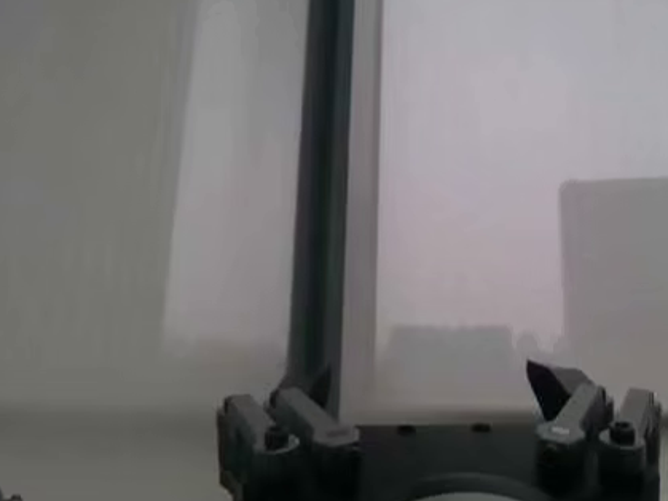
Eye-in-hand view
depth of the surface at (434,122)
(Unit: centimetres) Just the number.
105.1
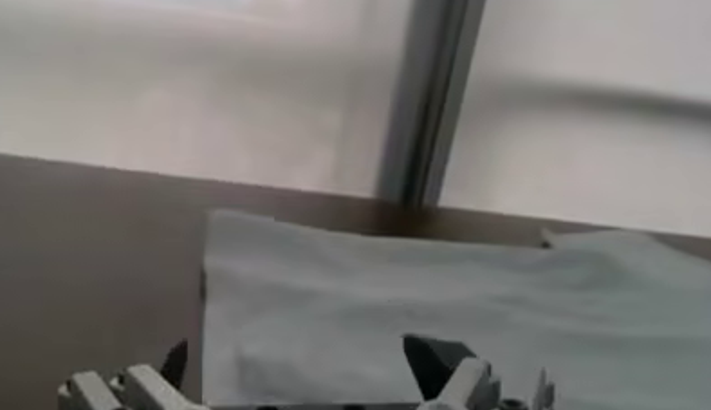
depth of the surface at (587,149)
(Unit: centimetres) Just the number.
93.3
